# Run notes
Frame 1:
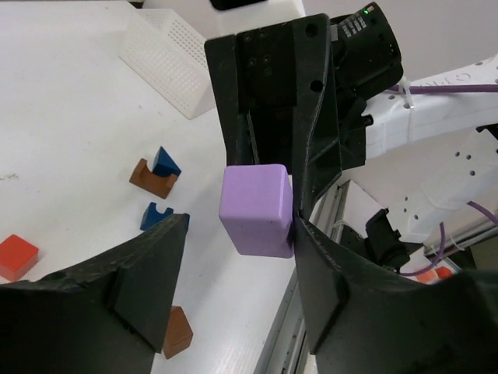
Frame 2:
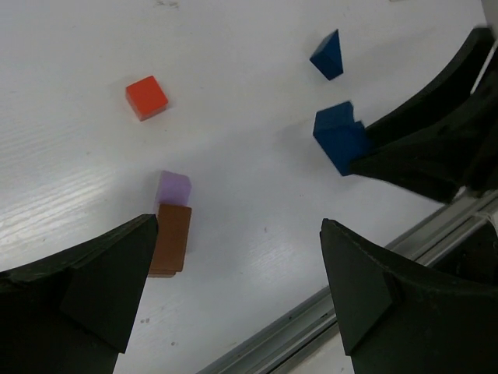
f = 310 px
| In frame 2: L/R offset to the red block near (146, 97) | 9.3 cm left |
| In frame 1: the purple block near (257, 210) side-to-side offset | 1.0 cm right |
